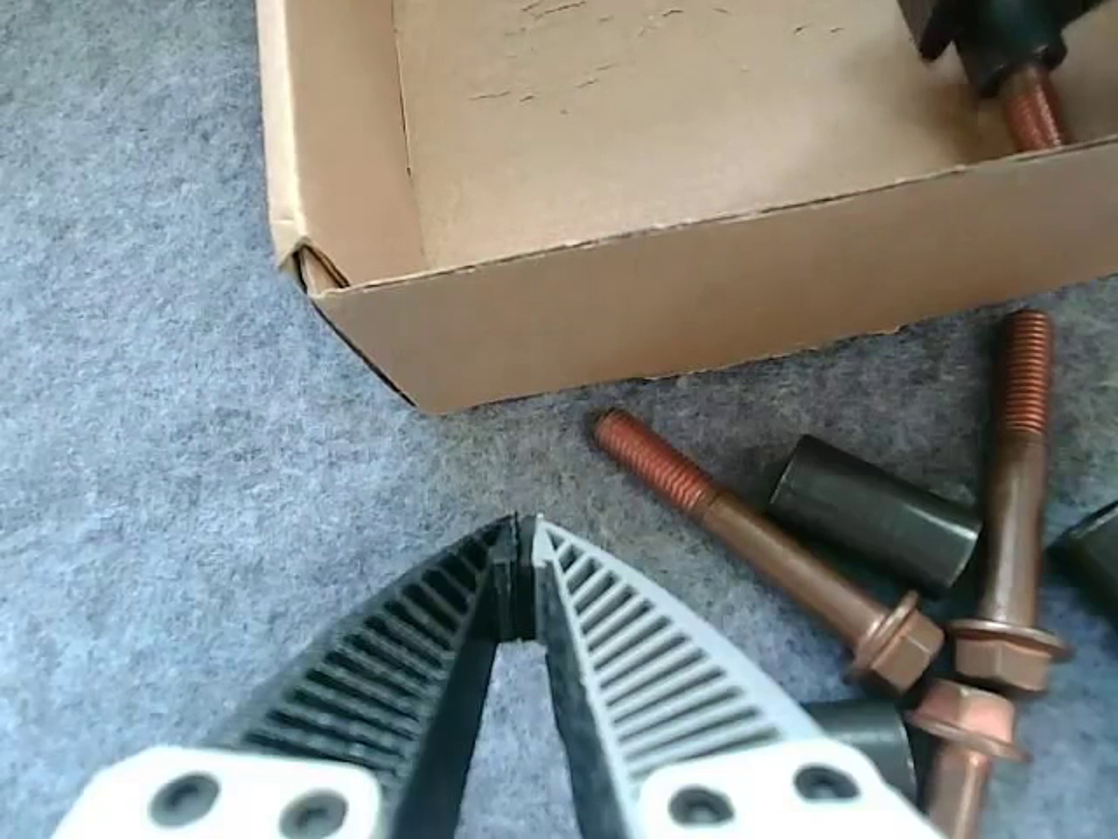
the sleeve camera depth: 5.3 inches
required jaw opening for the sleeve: 0.6 inches
